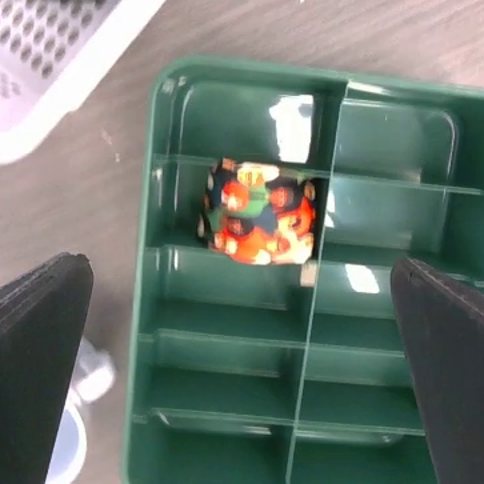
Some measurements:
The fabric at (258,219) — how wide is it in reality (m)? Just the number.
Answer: 0.074
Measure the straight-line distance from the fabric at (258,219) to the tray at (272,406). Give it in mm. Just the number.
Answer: 148
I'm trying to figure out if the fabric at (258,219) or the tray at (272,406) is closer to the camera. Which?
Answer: fabric
